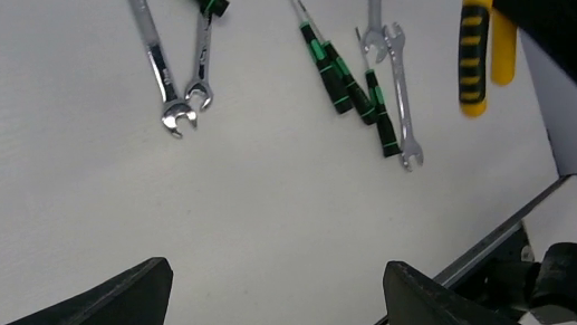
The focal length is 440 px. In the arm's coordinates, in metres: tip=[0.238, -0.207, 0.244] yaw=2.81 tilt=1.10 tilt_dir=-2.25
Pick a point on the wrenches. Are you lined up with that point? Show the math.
Wrenches: at (147, 34)
Where the gripper would land if lowered straight down: (125, 265)
Gap right in the picture ≈ 0.007 m
Gap up in the picture ≈ 0.188 m
Picture right, in the arm's axes = (cos(yaw), sin(yaw)) = (cos(2.81), sin(2.81)) = (-0.946, 0.326)
Picture up, in the arm's axes = (-sin(yaw), cos(yaw)) = (-0.326, -0.946)
Move = gap right × picture right + gap up × picture up = 0.007 × (-0.946, 0.326) + 0.188 × (-0.326, -0.946) = (-0.068, -0.176) m
Target = tip + move = (0.238, -0.207) + (-0.068, -0.176) = (0.170, -0.383) m
Distance to move = √((-0.068)² + (-0.176)²) = 0.189 m
Lined up (within 0.02 m)? 0.189 ≥ 0.02, so no
